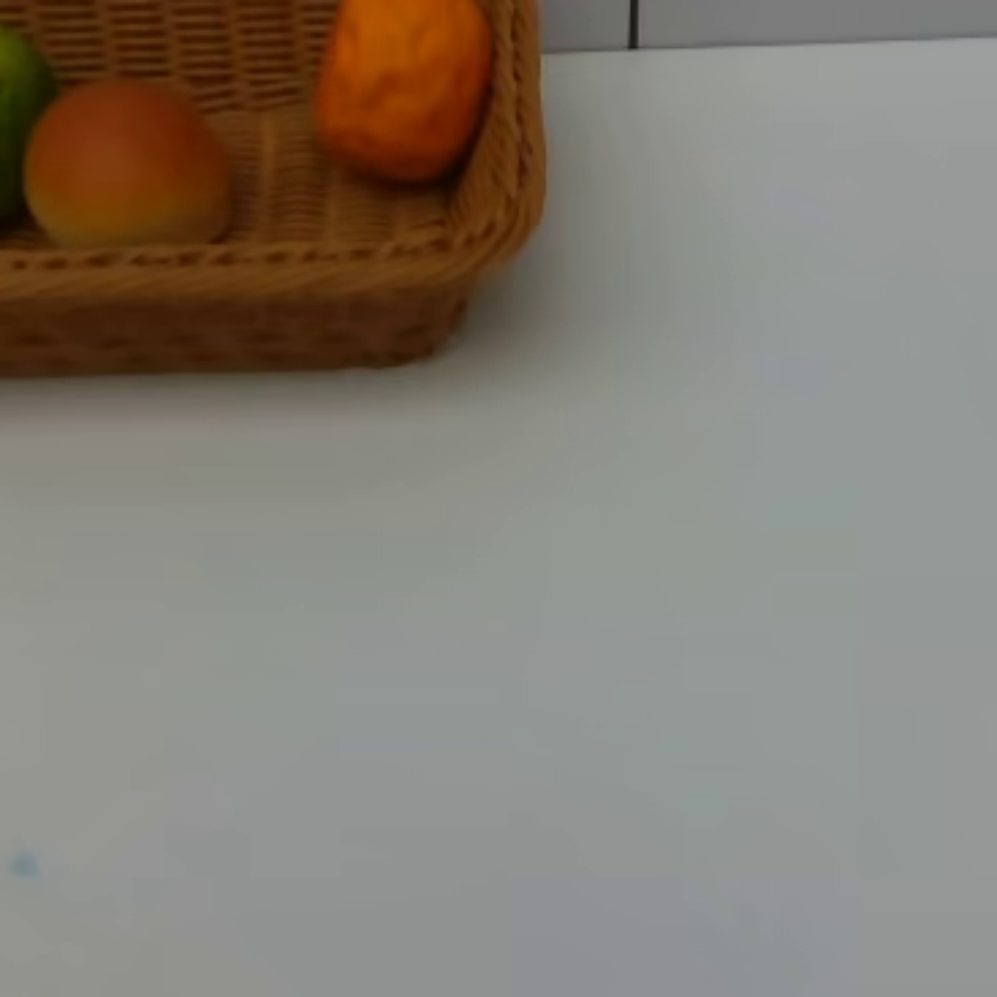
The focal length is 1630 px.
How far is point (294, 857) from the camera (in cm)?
42.4
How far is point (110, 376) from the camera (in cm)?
55.4
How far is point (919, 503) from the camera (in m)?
0.496
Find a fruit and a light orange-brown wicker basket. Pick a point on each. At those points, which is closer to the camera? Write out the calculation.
Fruit: at (411, 44), depth ~ 54.4 cm
Light orange-brown wicker basket: at (338, 270), depth ~ 48.1 cm
Depths: 48.1 < 54.4
Closer: light orange-brown wicker basket
